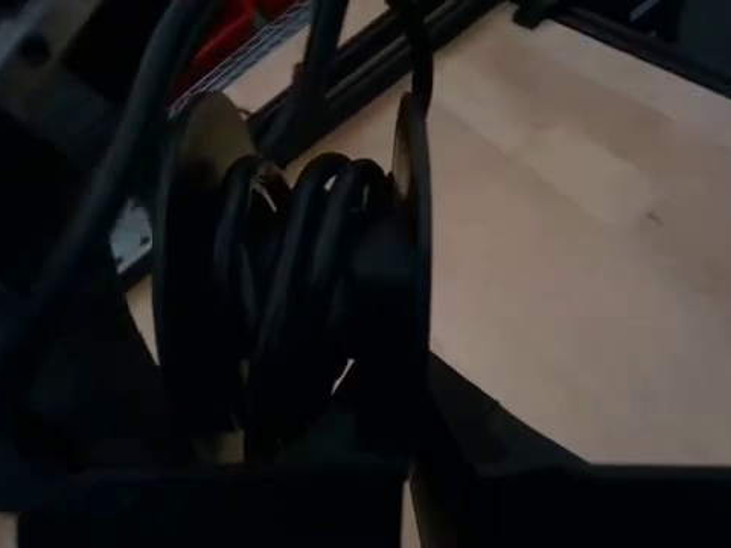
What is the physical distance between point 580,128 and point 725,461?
22.9 cm

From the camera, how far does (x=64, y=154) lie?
0.099 m

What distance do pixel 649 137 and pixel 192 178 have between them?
0.330m

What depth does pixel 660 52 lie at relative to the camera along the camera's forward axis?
1.178ft

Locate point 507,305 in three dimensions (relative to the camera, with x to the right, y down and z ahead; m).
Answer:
(0.089, 0.019, 0.308)

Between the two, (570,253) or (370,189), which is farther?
(570,253)

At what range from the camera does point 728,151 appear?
0.301 metres

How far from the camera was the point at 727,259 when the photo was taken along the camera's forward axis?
0.886 ft

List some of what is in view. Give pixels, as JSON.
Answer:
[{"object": "thin black flexible cord", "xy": [291, 289]}]

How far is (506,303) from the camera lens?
1.014 feet

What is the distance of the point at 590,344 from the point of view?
277 millimetres

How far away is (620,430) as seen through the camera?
9.84 inches

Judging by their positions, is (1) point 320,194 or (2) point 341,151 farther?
(2) point 341,151

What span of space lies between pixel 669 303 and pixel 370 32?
1.201 feet

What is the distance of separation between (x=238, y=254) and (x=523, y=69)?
38.4 centimetres

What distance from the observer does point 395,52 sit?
0.458 metres

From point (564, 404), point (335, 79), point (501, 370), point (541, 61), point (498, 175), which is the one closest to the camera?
point (564, 404)

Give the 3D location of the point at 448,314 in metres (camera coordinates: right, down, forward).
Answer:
(0.054, 0.026, 0.322)
